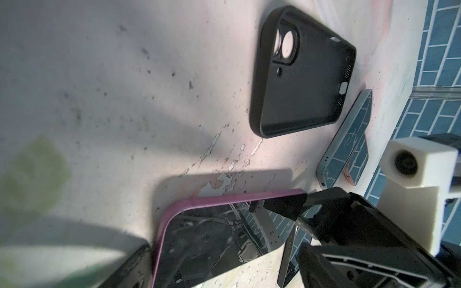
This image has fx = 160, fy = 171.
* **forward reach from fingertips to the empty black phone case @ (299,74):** 8 centimeters.
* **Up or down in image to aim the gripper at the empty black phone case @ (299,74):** Up.
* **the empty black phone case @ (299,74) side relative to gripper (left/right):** Right.
